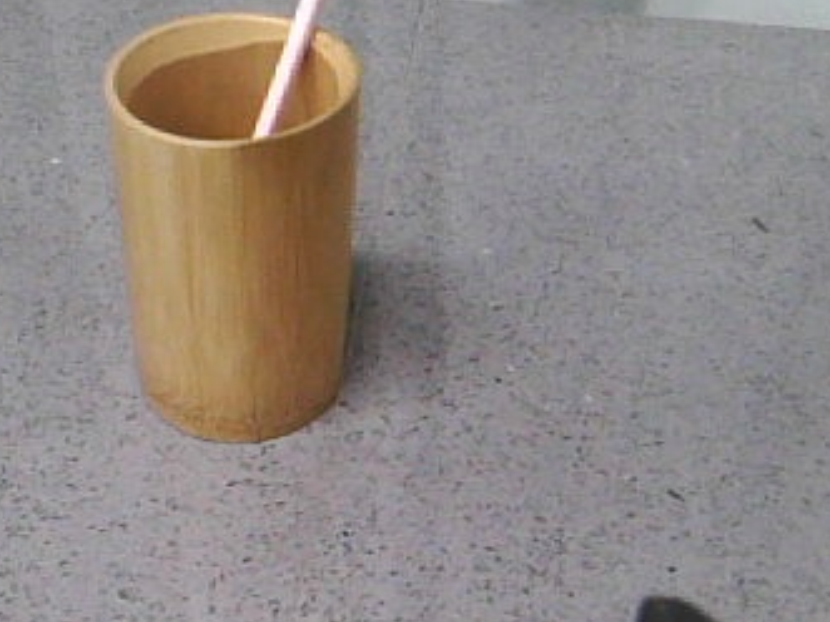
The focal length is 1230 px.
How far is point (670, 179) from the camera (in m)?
0.57
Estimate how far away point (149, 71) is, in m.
0.40
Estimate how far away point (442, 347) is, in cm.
48.6
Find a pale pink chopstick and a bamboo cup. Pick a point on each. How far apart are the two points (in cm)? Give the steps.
Pale pink chopstick: pixel (292, 46), depth ≈ 40.4 cm
Bamboo cup: pixel (236, 221), depth ≈ 37.4 cm
Gap in the image plane ≈ 6.3 cm
Depth gap = 40.4 - 37.4 = 3.0 cm
Straight-line distance = sqrt(gap in the image plane^2 + depth gap^2) = sqrt(6.3^2 + 3.0^2) = 7.0 cm
